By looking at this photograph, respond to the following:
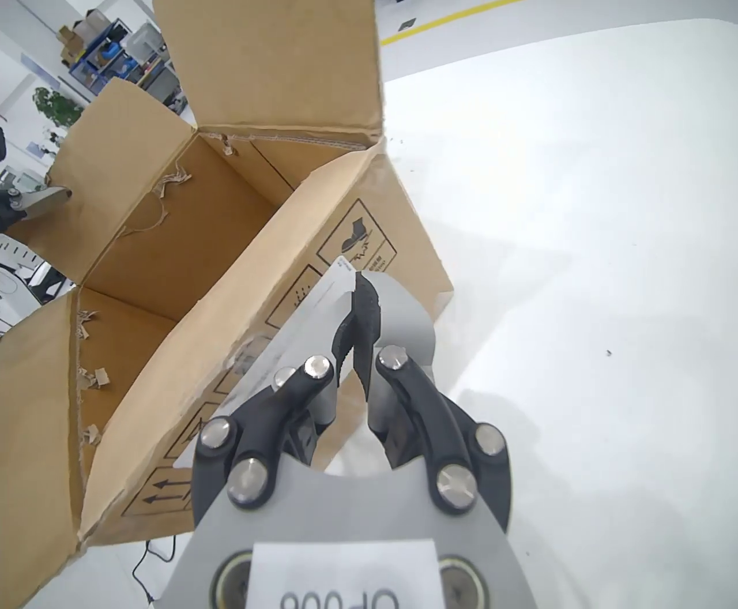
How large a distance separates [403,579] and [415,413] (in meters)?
0.03

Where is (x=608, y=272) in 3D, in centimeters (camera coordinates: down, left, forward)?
(-1.5, -18.1, 19.1)

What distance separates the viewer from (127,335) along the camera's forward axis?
265mm

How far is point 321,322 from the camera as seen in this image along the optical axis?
0.348ft

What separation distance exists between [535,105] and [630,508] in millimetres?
354

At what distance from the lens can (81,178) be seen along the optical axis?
10.25 inches

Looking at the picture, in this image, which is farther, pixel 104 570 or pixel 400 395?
pixel 104 570

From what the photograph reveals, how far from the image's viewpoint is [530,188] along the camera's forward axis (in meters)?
0.25

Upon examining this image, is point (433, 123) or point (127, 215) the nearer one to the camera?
point (127, 215)

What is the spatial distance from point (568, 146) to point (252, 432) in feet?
1.08

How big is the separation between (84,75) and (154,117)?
628.1cm

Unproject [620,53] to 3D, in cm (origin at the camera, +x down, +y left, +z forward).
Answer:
(-25.1, -27.3, 25.1)

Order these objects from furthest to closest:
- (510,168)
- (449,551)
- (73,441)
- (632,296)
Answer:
(510,168) → (632,296) → (73,441) → (449,551)

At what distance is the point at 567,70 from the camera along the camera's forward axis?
10.91 inches

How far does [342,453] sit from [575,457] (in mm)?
170

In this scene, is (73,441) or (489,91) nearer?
(73,441)

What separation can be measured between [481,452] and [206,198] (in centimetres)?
37.9

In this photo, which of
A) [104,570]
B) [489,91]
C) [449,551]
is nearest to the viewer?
[449,551]

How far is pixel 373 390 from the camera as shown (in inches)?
3.36

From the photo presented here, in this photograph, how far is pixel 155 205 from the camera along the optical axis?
298mm

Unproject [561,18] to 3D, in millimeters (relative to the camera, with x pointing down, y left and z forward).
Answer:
(-1341, -980, 1186)

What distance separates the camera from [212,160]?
325 mm

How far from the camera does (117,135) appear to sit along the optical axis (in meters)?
0.28
